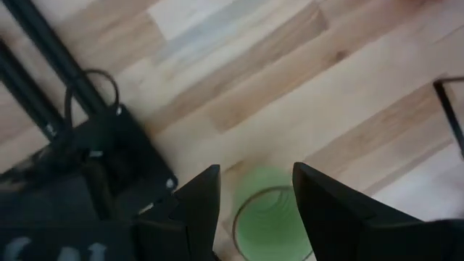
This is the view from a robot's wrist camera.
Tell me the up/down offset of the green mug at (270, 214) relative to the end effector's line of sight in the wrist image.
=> down by 6.2 in
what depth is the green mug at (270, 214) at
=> 12.6 in
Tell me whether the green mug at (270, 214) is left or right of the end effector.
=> right
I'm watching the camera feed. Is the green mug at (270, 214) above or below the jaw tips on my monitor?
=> below
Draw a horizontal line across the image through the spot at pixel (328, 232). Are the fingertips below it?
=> no
